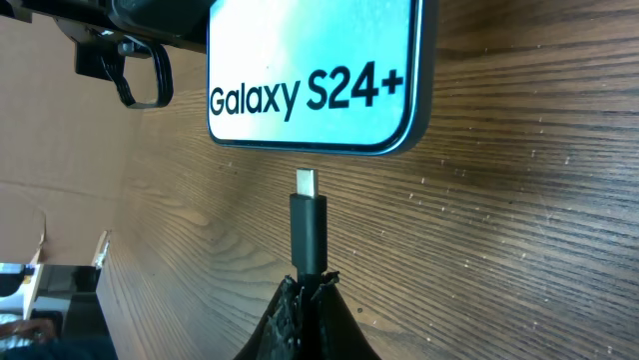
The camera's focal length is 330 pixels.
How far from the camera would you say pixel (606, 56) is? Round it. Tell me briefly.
Depth: 5 inches.
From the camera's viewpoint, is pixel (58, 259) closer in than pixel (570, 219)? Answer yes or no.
no
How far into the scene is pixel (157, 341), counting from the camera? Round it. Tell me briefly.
Roughly 16 inches.
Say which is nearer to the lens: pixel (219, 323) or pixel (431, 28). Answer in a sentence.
Pixel (431, 28) is closer.
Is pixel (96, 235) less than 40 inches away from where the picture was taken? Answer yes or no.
yes
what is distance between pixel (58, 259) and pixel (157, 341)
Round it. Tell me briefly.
Roughly 16 inches.
